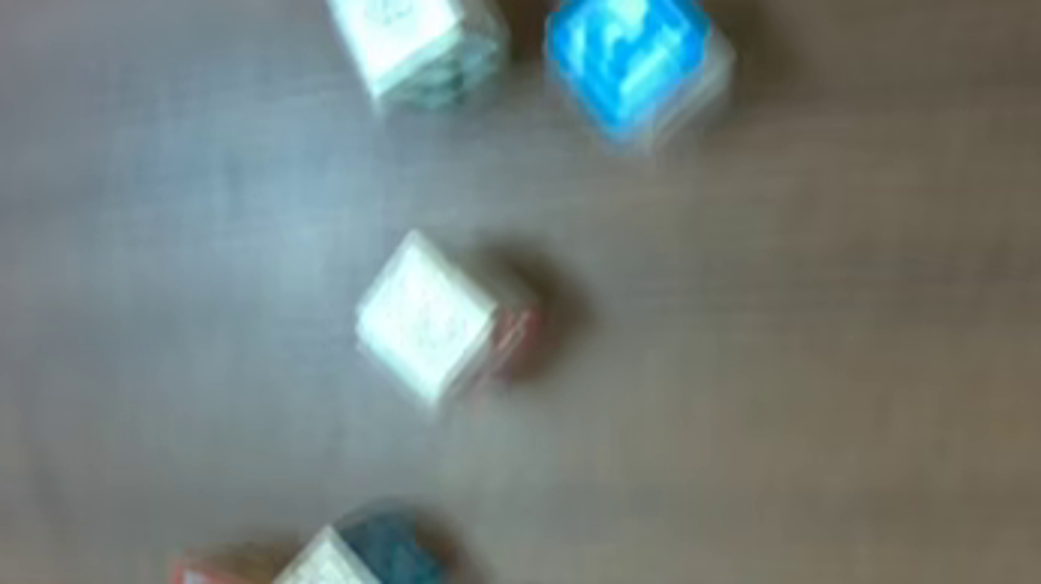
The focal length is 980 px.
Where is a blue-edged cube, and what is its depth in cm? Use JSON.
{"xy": [639, 49], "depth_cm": 22.7}
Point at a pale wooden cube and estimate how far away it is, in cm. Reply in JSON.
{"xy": [419, 22], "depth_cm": 24.0}
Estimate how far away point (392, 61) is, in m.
0.243
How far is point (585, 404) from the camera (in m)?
0.275
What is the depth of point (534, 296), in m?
0.275
